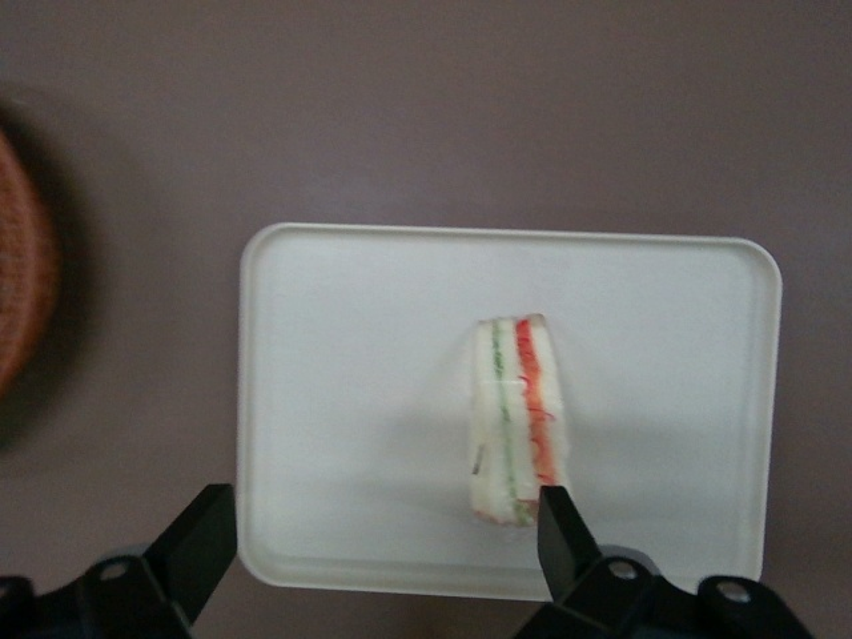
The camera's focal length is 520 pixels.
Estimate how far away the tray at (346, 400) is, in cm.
37.5
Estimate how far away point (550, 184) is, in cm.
36.6
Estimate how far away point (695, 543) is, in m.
0.37
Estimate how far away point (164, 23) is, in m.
0.37
